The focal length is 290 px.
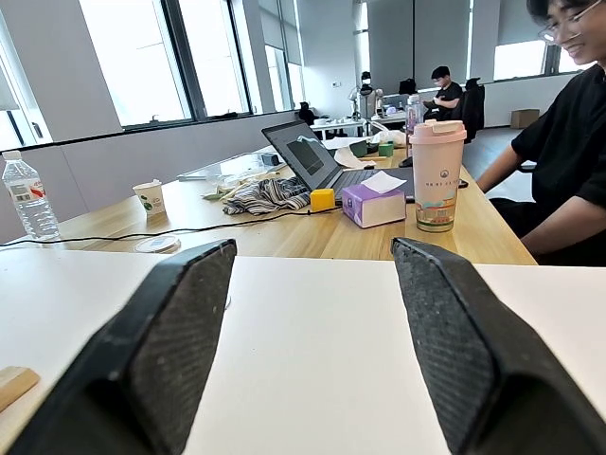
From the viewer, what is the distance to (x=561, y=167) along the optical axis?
30.51 inches

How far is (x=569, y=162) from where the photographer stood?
29.52 inches

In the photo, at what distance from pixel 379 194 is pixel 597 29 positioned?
62.1 cm

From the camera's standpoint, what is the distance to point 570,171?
73.4cm

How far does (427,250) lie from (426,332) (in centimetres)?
2.2

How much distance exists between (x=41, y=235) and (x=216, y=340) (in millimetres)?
934

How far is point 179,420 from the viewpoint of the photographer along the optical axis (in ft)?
0.21

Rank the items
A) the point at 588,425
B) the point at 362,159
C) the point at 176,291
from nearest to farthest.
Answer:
the point at 588,425, the point at 176,291, the point at 362,159

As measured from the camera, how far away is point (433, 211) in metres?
0.51

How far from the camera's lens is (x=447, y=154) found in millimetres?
475

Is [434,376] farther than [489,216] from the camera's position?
No

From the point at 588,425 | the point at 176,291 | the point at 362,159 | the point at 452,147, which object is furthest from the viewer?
the point at 362,159

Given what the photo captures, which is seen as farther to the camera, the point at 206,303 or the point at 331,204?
the point at 331,204

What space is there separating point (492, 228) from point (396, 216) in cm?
17.1

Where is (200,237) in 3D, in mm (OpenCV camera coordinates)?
(-245, 1, 647)

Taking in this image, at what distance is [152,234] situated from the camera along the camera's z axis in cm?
69.8

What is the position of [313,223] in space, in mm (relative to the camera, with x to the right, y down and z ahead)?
(12, -31, 655)

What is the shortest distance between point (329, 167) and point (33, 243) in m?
0.86

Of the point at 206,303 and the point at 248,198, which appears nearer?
the point at 206,303

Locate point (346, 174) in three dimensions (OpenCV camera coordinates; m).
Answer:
(0.136, -0.226, 1.048)

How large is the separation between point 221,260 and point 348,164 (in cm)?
116.5

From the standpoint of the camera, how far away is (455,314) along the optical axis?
6.1 cm

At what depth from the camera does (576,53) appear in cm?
67.1
